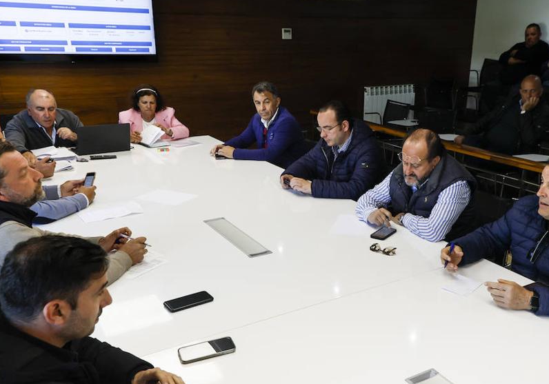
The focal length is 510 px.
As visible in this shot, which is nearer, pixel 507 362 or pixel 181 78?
pixel 507 362

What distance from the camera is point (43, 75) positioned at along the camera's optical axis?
587 centimetres

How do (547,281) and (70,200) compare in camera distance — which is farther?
(70,200)

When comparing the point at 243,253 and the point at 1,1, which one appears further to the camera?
the point at 1,1

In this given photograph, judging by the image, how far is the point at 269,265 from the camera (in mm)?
2218

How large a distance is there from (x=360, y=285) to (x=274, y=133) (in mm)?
2473

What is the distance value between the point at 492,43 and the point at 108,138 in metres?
6.82

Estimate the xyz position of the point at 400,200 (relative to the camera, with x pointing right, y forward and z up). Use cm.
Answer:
(71, 285, -5)

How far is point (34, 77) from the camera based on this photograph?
19.1ft

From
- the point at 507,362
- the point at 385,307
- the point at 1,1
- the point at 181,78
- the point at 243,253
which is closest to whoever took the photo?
the point at 507,362

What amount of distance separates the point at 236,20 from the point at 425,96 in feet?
10.6

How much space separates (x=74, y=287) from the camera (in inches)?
45.0

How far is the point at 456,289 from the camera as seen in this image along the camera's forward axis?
6.36 feet

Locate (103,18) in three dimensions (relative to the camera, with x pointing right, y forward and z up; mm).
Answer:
(-1845, 5923, 1876)

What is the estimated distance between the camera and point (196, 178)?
12.0ft

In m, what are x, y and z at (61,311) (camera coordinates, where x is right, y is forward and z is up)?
(-0.46, 1.14, -0.26)

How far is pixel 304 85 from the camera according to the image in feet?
24.5

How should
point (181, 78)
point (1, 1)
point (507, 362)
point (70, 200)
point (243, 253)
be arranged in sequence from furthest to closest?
point (181, 78), point (1, 1), point (70, 200), point (243, 253), point (507, 362)

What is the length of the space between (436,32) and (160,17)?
4543 mm

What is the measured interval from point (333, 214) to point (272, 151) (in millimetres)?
1439

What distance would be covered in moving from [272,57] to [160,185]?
13.7ft

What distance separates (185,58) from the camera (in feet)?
21.6

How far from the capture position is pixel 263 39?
23.1 ft
